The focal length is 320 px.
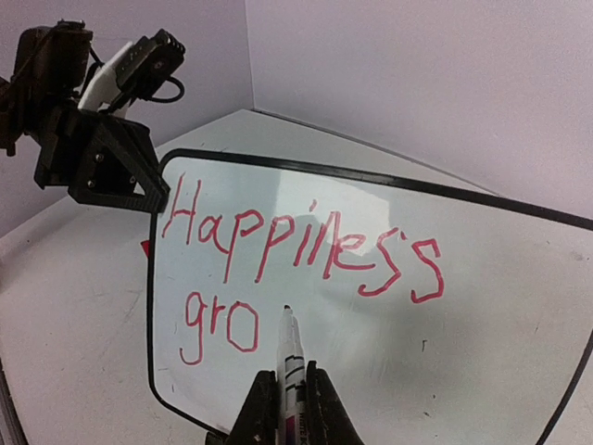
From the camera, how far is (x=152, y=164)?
21.2cm

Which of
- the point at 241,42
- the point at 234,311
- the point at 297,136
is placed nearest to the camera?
the point at 234,311

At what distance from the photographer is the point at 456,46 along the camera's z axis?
0.433 m

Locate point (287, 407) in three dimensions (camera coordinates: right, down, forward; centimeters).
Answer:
(0.0, 4.6, 7.1)

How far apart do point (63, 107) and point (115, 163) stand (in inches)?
2.39

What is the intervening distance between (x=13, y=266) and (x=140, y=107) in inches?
16.41

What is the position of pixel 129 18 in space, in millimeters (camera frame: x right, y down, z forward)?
(-323, -413, 496)

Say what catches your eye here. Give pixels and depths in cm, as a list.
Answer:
- white marker (293,358): 9.8 cm

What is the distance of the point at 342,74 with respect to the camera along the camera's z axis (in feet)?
2.041

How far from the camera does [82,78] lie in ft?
0.758

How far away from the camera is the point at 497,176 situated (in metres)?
0.496

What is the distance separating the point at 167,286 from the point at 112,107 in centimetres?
14.8

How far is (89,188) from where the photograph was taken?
0.205 meters

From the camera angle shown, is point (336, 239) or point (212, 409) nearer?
point (336, 239)

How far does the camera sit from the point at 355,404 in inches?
6.60

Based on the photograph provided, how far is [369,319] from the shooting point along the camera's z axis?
16.3 cm

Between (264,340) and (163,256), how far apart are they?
9.1 centimetres

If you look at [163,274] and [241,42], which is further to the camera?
[241,42]
